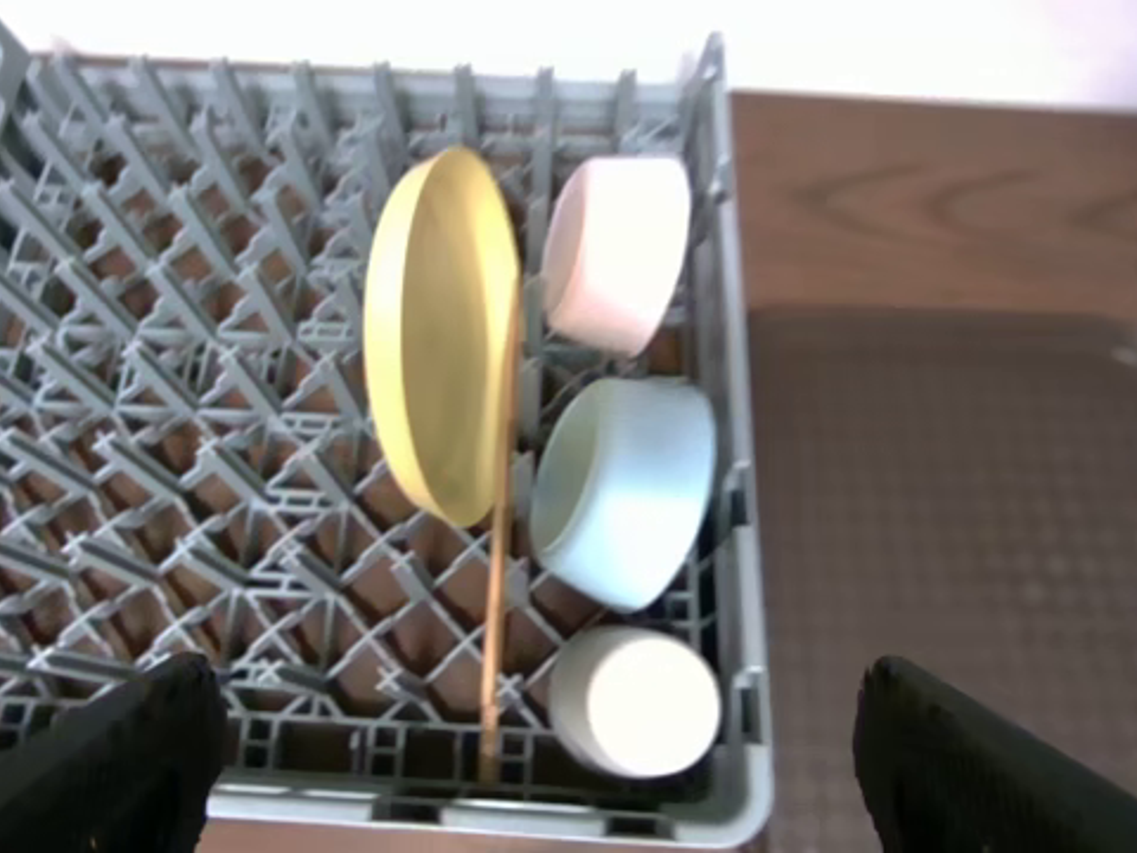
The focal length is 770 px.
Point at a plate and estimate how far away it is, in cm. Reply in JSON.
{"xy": [441, 332], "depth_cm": 38.6}
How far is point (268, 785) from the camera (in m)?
0.358
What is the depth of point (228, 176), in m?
0.536
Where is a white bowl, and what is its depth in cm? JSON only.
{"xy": [612, 249], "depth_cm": 39.4}
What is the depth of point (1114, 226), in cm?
54.7
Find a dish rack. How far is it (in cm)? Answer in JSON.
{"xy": [48, 406], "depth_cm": 47.9}
